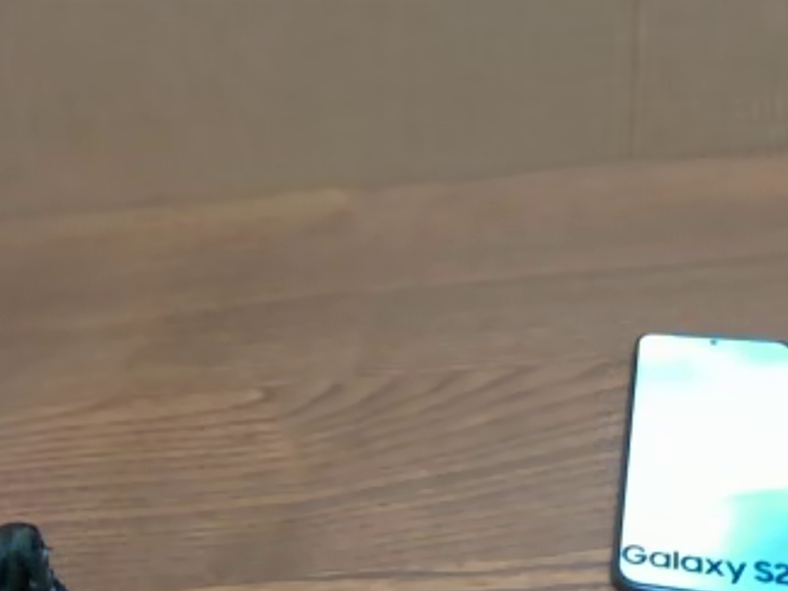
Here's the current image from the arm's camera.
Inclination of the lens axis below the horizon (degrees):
31°
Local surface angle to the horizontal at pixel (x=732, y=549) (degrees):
0°
